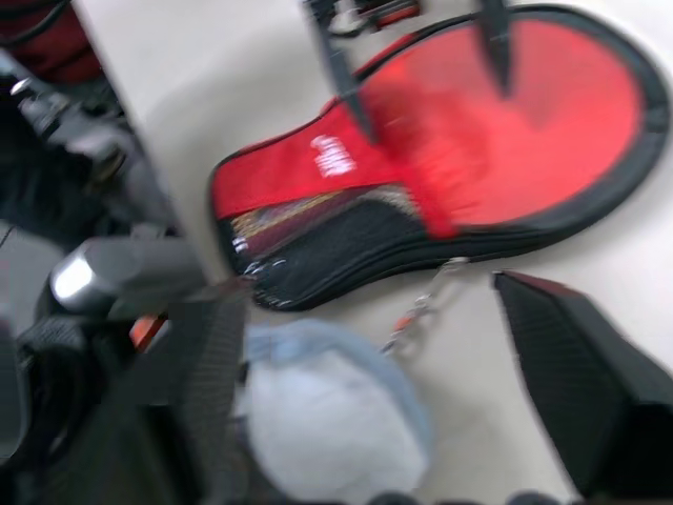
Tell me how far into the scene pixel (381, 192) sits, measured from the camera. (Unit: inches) About 9.6 in
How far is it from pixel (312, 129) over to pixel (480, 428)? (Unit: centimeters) About 19.8 cm
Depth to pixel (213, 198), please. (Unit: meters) About 0.261 m
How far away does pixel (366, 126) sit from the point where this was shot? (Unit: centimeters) About 24.7 cm
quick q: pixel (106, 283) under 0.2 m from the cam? No
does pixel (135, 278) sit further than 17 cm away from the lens Yes
